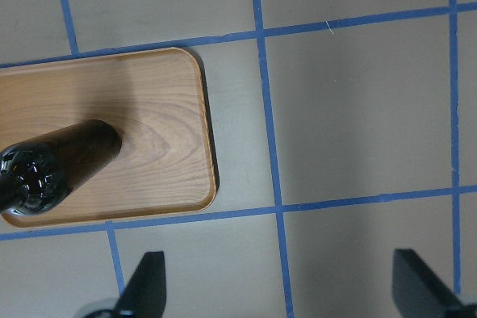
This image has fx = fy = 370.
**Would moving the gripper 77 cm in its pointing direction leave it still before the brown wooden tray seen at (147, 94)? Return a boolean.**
false

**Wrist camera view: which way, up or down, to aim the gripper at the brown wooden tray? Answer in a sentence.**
Go up to aim at the brown wooden tray.

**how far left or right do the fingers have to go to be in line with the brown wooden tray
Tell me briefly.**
Roughly 14.8 cm to the left.

